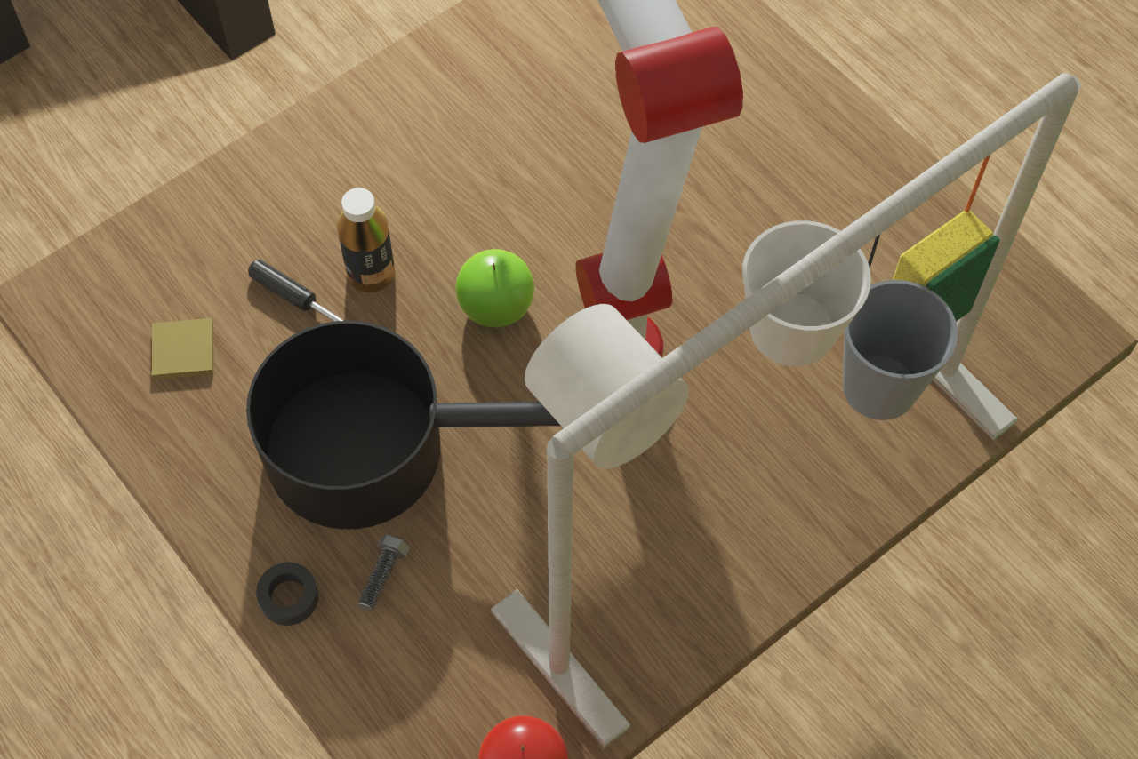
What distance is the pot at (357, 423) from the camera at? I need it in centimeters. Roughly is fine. 163 cm.
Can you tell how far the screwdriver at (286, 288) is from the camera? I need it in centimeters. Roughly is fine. 168 cm.
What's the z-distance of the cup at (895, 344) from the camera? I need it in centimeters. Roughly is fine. 136 cm.
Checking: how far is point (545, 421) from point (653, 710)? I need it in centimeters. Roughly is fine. 27 cm.
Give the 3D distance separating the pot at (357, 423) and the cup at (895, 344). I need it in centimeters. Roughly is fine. 54 cm.
